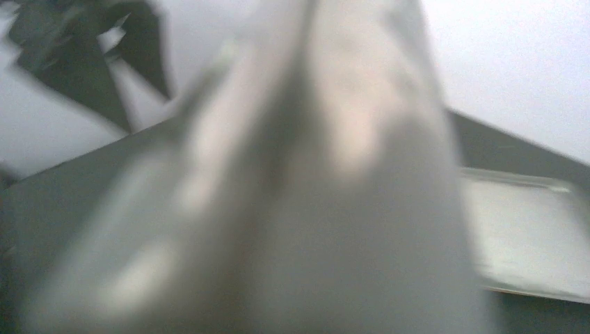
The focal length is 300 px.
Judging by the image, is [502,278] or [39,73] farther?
[502,278]

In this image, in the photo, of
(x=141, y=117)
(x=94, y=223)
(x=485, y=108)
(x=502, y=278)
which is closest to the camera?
(x=502, y=278)

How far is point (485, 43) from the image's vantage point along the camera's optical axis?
1.712ft

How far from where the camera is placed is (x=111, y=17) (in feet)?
0.906

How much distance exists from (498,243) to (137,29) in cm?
46.1

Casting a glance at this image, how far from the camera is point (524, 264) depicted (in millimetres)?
337

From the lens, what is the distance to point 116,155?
52.9 centimetres

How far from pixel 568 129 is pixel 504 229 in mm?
262

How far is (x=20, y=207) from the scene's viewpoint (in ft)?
1.461

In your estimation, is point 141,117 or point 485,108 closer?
point 485,108

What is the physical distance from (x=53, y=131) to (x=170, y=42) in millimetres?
274

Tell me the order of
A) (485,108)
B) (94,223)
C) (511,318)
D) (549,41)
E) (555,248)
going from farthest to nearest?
(485,108)
(549,41)
(94,223)
(555,248)
(511,318)

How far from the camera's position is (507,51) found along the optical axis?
502mm

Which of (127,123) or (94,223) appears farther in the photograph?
(94,223)

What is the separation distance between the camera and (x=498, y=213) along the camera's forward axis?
39.3 centimetres

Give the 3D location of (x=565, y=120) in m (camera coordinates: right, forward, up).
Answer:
(0.446, 0.484, 0.078)

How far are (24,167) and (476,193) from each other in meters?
0.760

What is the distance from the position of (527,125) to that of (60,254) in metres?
0.754

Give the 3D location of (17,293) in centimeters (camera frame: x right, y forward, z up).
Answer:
(-31.5, 34.4, -14.4)

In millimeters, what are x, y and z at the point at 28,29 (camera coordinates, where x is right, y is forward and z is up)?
(-174, 198, 92)

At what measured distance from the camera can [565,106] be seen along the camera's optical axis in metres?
0.477

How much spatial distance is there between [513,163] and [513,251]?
18.3cm

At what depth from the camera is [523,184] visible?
43.0cm
